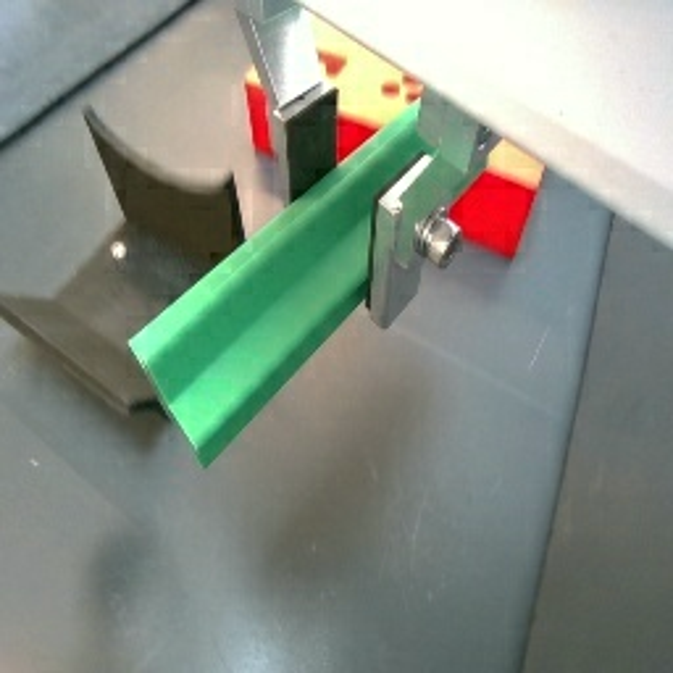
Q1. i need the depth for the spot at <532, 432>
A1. approximately 23.5 centimetres

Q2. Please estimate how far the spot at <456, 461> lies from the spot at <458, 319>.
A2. approximately 7.8 centimetres

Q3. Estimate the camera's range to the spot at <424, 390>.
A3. approximately 25.0 centimetres

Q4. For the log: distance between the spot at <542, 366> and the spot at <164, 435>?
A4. approximately 23.3 centimetres

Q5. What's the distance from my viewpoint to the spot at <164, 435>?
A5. approximately 24.1 centimetres

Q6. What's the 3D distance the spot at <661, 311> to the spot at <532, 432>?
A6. approximately 8.7 centimetres

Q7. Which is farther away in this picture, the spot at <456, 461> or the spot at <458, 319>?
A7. the spot at <458, 319>

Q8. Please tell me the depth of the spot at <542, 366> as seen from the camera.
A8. approximately 25.5 centimetres

